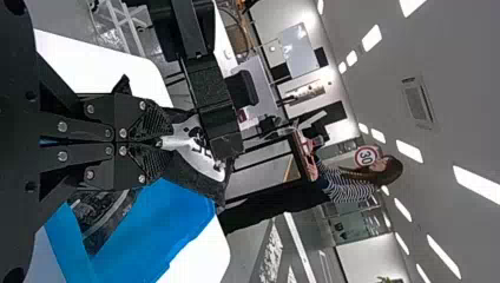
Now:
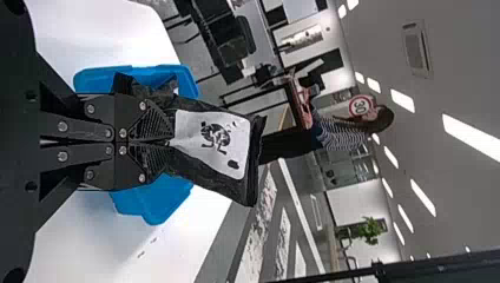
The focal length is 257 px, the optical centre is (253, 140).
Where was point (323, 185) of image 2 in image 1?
[332, 240]
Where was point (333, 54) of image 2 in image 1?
[335, 106]
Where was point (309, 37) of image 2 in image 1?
[312, 90]
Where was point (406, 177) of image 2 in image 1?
[421, 232]
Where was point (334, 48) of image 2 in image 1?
[336, 101]
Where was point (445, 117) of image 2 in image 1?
[456, 168]
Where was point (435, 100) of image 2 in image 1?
[445, 152]
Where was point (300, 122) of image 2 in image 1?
[304, 173]
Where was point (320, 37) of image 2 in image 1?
[322, 90]
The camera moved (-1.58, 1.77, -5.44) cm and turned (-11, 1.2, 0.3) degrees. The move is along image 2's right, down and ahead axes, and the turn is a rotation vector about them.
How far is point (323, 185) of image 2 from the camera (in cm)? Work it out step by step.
In image 1: (332, 240)
Lens distortion: small
Corrected for the turn = (332, 240) rotated by (11, -1.2, -0.3) degrees = (323, 186)
Shift in y = 186 − 185 = 1 px, too small to triangulate
Depth ≈ 684.9 cm
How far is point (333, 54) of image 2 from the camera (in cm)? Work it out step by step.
In image 1: (335, 106)
Lens distortion: small
Corrected for the turn = (335, 106) rotated by (11, -1.2, -0.3) degrees = (332, 54)
Shift in x = 332 − 333 = -1 px, too small to triangulate
Depth ≈ 604.9 cm
